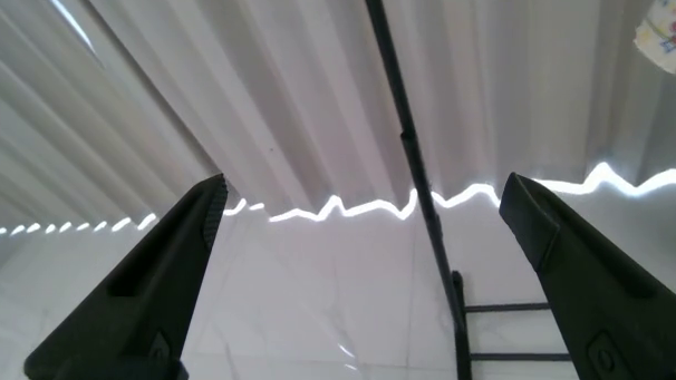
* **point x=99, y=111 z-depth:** 1.21 meters.
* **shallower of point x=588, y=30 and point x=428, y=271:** Point x=588, y=30.
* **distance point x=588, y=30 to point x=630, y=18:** 0.08 meters.
